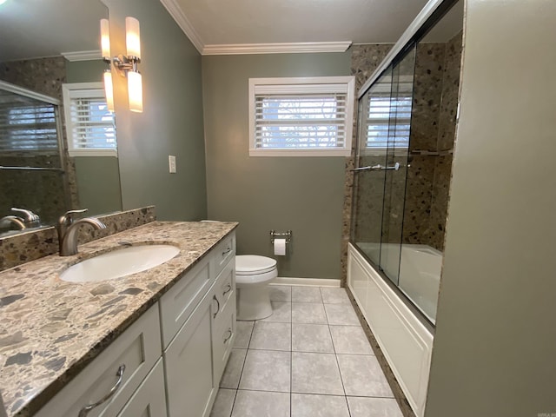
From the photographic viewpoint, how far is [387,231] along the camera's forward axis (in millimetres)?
1967

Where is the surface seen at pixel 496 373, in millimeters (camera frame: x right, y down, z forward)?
(536, 404, 569)

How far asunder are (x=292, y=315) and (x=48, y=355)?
182cm

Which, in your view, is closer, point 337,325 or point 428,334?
point 428,334

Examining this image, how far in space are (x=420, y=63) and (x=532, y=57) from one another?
2.05 meters

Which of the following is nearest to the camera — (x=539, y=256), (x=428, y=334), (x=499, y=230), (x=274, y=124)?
(x=539, y=256)

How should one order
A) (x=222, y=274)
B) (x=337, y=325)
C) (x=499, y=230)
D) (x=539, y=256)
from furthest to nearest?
(x=337, y=325) > (x=222, y=274) > (x=499, y=230) > (x=539, y=256)

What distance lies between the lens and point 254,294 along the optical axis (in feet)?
6.40

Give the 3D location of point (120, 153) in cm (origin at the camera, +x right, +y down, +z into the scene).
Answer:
(-86, -30, 127)

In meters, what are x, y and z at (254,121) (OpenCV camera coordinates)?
(-0.24, -0.88, 2.34)

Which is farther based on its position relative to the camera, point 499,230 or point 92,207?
point 92,207

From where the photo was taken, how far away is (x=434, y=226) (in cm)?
218

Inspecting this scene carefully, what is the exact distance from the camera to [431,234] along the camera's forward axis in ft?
7.29

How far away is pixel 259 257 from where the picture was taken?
7.02 feet

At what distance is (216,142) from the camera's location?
7.84ft

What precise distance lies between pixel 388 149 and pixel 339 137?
578mm

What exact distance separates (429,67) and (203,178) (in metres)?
2.37

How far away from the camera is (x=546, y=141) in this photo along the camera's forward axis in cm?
46

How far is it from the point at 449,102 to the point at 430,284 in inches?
63.1

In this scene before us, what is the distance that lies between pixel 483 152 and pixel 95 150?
1538 mm

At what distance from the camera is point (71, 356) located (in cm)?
39

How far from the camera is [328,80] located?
7.36 feet
